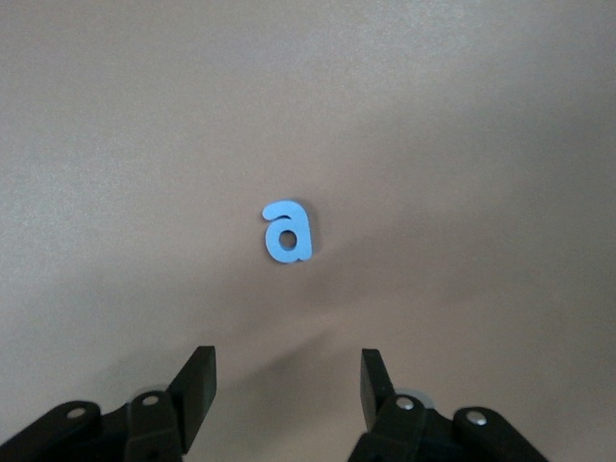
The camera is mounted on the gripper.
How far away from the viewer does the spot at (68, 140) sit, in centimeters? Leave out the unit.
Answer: 19.0
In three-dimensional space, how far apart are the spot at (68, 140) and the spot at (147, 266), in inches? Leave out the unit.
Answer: 3.0
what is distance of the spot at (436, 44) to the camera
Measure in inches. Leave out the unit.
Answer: 7.5
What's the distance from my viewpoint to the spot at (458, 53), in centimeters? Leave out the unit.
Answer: 19.2
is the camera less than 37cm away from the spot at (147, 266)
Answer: yes
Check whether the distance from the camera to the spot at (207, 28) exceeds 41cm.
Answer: no
